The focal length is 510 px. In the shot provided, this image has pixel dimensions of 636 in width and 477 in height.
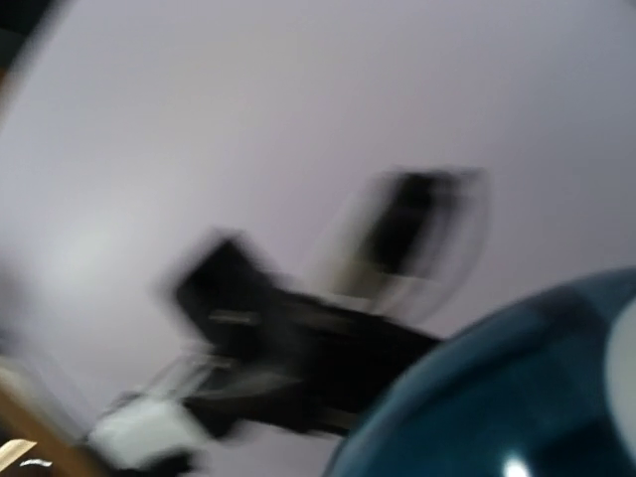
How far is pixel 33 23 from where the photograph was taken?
230.4 centimetres

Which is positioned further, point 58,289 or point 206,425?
point 58,289

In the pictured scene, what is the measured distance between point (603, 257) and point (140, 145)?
667mm

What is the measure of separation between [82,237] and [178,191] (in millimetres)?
180

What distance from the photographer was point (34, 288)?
775mm

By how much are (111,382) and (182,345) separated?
0.151 m

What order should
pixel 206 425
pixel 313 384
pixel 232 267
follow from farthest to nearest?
1. pixel 206 425
2. pixel 232 267
3. pixel 313 384

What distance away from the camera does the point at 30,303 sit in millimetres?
780

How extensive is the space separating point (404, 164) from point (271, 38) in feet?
0.806

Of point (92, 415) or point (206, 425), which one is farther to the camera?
point (92, 415)

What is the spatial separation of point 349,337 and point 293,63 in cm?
49.4

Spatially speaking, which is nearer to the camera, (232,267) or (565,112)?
(232,267)

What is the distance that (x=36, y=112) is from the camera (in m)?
0.728

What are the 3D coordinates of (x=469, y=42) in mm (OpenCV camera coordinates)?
(201, -253, 613)

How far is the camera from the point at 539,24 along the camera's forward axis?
594 mm

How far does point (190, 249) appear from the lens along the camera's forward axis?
722 millimetres

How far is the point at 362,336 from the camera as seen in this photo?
25.2 cm

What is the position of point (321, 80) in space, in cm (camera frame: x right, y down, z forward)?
(1.1, -20.8, 65.1)

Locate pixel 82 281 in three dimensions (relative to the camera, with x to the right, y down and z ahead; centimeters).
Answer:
(-36.2, 6.7, 75.4)

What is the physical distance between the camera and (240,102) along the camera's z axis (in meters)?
0.673

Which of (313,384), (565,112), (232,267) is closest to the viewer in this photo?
(313,384)

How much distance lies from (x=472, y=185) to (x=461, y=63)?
0.159 metres

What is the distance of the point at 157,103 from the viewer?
69.2 centimetres
